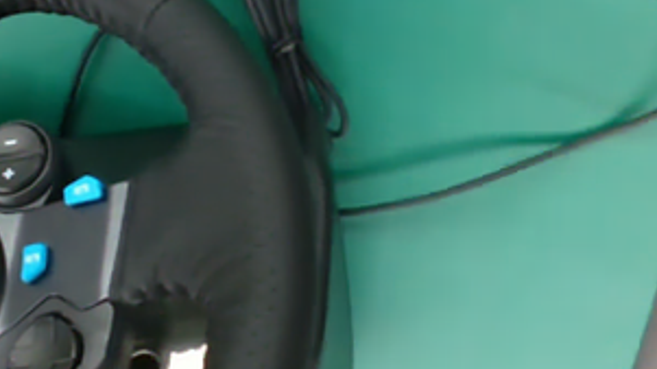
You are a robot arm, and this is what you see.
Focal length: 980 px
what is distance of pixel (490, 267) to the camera 481 millimetres
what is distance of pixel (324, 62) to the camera 445 millimetres
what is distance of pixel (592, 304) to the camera 485 millimetres
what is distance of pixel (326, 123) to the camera 444 millimetres
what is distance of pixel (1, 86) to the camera 457 millimetres
